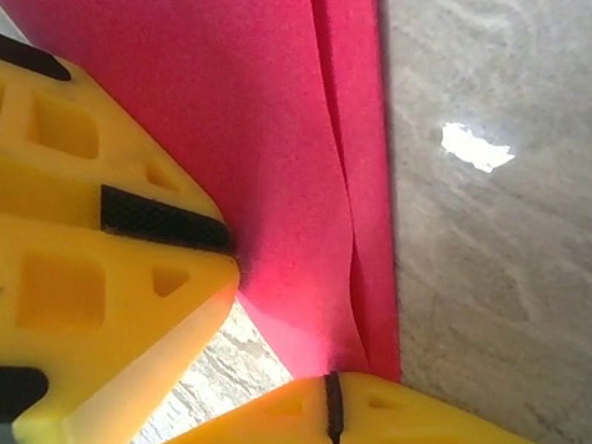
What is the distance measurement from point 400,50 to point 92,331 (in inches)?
1.84

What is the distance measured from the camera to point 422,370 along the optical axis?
0.082 meters

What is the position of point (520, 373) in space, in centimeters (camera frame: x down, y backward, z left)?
(1.9, -7.0, -2.8)

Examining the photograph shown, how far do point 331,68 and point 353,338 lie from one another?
4.0 cm

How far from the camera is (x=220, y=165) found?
8.8cm

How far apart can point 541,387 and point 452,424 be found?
0.012m

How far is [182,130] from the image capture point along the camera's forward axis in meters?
0.091

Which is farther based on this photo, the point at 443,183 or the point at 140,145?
the point at 140,145

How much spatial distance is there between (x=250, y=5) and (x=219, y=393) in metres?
0.086

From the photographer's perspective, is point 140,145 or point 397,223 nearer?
point 397,223

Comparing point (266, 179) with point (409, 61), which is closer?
point (409, 61)

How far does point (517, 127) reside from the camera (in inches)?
2.22

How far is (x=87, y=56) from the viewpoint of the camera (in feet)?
0.326

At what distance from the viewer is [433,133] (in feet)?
0.208

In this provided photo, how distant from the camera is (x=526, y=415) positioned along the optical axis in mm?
72

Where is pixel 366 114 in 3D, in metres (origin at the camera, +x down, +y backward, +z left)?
(-0.013, -0.067, -0.008)

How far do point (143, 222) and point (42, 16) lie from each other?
4.8cm

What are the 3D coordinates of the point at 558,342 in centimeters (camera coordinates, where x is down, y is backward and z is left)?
(1.4, -6.4, -3.0)

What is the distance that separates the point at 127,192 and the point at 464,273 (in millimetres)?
48

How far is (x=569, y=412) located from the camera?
6.8 centimetres

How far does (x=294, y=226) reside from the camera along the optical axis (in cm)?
8.4
